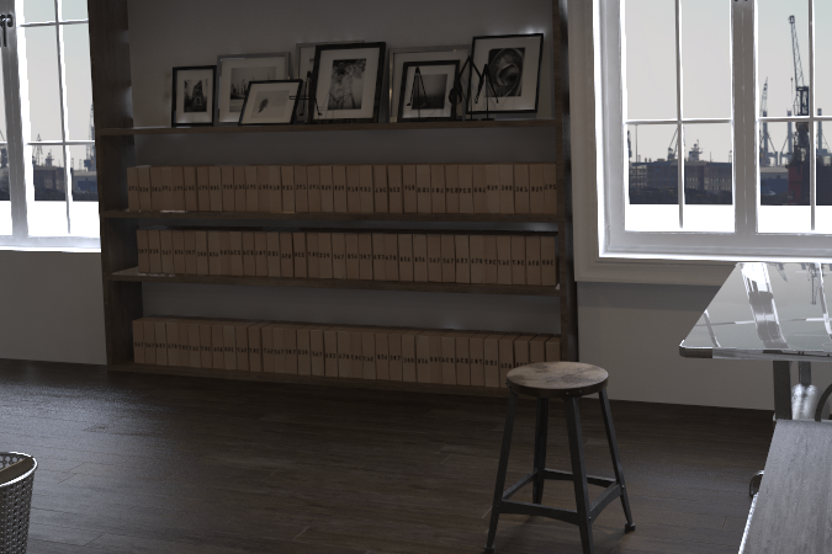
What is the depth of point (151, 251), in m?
5.675
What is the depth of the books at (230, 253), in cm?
554.5
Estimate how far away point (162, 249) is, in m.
5.651
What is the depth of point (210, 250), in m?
5.554
